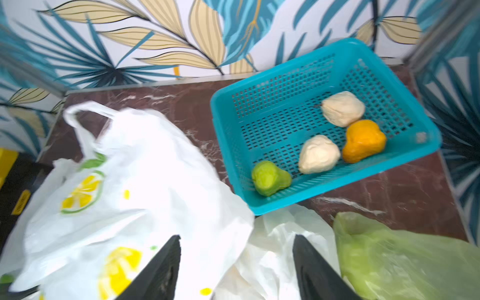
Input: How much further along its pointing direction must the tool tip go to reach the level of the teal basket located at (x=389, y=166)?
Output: Around 173 mm.
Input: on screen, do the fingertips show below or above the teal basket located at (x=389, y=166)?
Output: Below.
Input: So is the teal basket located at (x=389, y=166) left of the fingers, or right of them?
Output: Right.
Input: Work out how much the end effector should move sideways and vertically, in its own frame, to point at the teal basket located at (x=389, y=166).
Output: Right by 249 mm and down by 60 mm.
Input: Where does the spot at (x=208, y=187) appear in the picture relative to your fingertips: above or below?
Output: Above.
